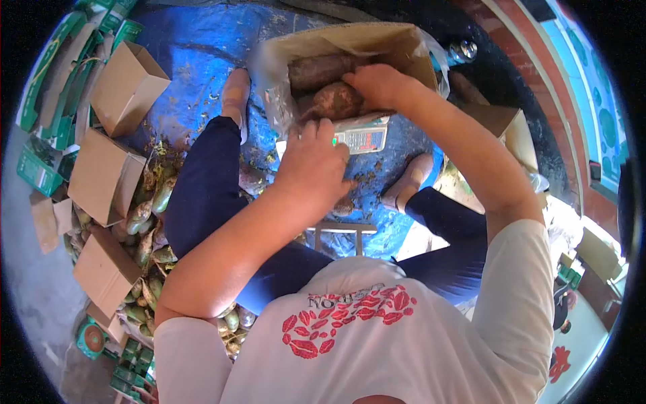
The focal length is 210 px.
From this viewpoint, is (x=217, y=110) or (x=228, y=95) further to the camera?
(x=217, y=110)

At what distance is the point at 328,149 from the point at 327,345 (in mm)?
219

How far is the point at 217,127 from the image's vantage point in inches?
14.84

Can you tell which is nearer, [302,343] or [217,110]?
[302,343]

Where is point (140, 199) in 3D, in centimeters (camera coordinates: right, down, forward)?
(-61.8, -3.6, 52.8)

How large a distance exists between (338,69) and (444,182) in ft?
1.840

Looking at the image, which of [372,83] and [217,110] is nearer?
[372,83]

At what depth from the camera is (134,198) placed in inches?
20.04

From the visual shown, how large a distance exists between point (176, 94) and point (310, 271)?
68.1cm

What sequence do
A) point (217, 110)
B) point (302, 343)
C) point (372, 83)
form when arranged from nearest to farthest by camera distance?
1. point (302, 343)
2. point (372, 83)
3. point (217, 110)

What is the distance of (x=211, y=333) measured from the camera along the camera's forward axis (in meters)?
0.201

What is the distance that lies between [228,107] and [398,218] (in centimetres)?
67.1

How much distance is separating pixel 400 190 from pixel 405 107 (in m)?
0.417

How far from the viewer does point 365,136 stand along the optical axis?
56.3cm

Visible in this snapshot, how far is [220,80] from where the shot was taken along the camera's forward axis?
1.629ft

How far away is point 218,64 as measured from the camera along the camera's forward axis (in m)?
0.469

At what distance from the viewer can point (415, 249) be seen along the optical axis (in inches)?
31.07

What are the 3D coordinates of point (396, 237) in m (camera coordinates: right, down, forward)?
(0.304, 0.109, 0.759)

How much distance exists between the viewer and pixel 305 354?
6.95 inches

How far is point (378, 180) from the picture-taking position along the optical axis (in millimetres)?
673

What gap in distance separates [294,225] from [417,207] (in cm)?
48.1

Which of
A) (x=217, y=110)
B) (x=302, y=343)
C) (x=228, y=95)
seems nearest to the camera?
(x=302, y=343)

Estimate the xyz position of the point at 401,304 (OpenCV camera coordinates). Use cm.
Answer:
(10.2, 11.6, 22.0)
